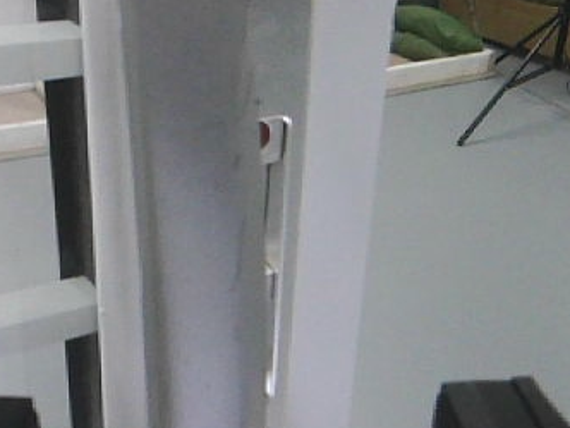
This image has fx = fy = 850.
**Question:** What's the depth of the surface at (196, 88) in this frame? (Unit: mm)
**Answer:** ~187mm.

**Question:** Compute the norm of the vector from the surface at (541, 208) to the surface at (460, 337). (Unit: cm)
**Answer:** ~65.3cm.

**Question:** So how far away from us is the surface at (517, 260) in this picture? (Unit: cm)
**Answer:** ~200.7cm.

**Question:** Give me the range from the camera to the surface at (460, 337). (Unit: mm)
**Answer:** ~1724mm.

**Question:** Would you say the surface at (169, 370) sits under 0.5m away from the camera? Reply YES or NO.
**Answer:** YES.

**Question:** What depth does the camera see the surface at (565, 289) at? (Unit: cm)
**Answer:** ~189.4cm.

